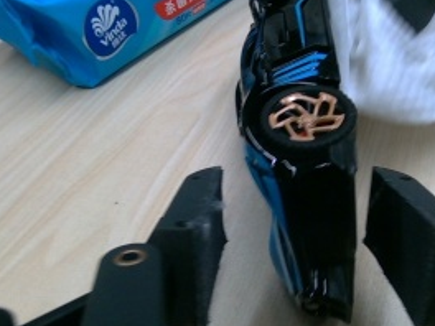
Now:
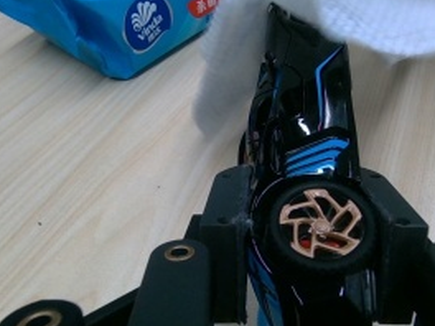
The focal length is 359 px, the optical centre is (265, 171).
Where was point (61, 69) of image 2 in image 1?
[28, 79]
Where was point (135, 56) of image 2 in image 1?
[100, 63]
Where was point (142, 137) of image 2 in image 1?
[104, 149]
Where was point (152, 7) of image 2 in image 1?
[114, 10]
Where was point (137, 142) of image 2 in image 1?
[98, 154]
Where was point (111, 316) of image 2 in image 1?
on the gripper
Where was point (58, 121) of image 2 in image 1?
[19, 133]
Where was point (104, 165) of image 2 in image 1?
[62, 180]
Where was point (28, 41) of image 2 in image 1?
out of view
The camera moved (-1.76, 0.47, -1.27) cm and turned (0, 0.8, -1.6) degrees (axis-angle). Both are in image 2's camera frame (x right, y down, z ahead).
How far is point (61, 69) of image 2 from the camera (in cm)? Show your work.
Same point in image 1: (28, 79)
Lens distortion: small
Without the rotation = (28, 79) rotated by (0, -0.8, 1.6) degrees = (23, 71)
Parallax in x = 23 − 61 = -38 px
Pixels from centre = 23 − 265 = -242 px
Depth = (focal length × move right − pixels from centre × move ahead) / parallax = (359 × (-1.76) − (-242) × (-1.27)) / (-38) = (-631.84 − 307.34) / (-38) = -939.18 / (-38) = 24.7 cm
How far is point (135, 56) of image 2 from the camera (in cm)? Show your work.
Same point in image 1: (100, 63)
Lens distortion: small
Without the rotation = (100, 63) rotated by (0, -0.8, 1.6) degrees = (97, 58)
Parallax in x = 97 − 135 = -38 px
Pixels from centre = 97 − 265 = -168 px
Depth = (focal length × move right − pixels from centre × move ahead) / parallax = (359 × (-1.76) − (-168) × (-1.27)) / (-38) = (-631.84 − 213.36) / (-38) = -845.2 / (-38) = 22.2 cm
